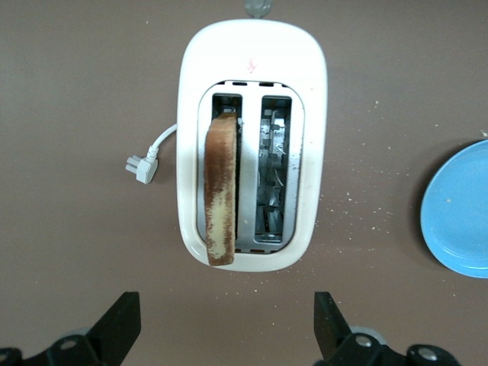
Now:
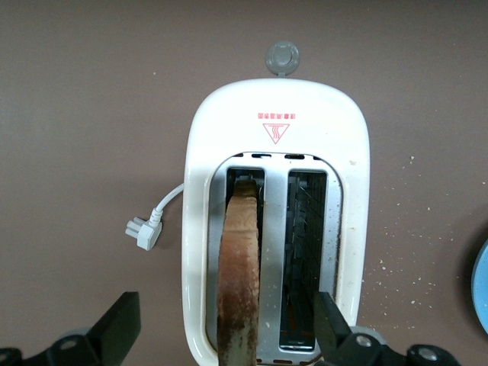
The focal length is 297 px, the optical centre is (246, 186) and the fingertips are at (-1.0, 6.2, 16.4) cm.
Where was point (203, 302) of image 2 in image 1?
[194, 204]
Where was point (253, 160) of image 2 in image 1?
[233, 88]
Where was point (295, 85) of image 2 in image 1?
[267, 24]
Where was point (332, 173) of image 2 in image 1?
[296, 98]
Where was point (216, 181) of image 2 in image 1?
[203, 104]
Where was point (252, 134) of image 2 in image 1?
[232, 64]
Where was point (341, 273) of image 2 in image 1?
[303, 178]
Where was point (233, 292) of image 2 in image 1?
[214, 166]
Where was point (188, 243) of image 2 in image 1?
[181, 156]
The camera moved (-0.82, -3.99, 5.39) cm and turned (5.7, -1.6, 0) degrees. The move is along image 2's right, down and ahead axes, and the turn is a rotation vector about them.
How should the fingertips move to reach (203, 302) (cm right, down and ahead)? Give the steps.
Match in image 1: (194, 204)
Lens distortion: small
With the camera's turn undone = (194, 204) rotated by (-5.7, 1.6, 0) degrees = (202, 234)
Disparity in y = 234 - 302 = -68 px
Pixels from centre = 234 - 186 = 48 px
Depth = (focal length × move down - pixels from centre × move ahead) / disparity = (297 × (-3.99) - 48 × 5.39) / (-68) = (-1185.03 - 258.72) / (-68) = -1443.75 / (-68) = 21.2 cm
Right of the camera = (x - centre x) × depth / focal length = (203 - 246) × 21.2 / 297 = -3.1 cm
Down from the camera = (y - centre y) × depth / focal length = (302 - 186) × 21.2 / 297 = 8.3 cm
Offset = (right, down, depth) - fingertips = (-3.1, 8.3, 21.2) - (-1.0, 6.2, 16.4) = (-2.1, 2.1, 4.8) cm
Between the fingers? no
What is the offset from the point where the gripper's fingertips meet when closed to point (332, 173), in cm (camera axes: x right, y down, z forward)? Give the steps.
Match in image 1: (296, 98)
Lens distortion: small
With the camera's turn undone = (296, 98) rotated by (-5.7, 1.6, 0) degrees = (303, 129)
Disparity in y = 129 - 173 = -44 px
Pixels from centre = 129 - 186 = -57 px
Depth = (focal length × move down - pixels from centre × move ahead) / disparity = (297 × (-3.99) - (-57) × 5.39) / (-44) = (-1185.03 - (-307.23)) / (-44) = -877.8 / (-44) = 19.9 cm
Right of the camera = (x - centre x) × depth / focal length = (332 - 246) × 19.9 / 297 = 5.8 cm
Down from the camera = (y - centre y) × depth / focal length = (173 - 186) × 19.9 / 297 = -0.9 cm
Offset = (right, down, depth) - fingertips = (5.8, -0.9, 19.9) - (-1.0, 6.2, 16.4) = (6.8, -7.1, 3.5) cm
Between the fingers? no
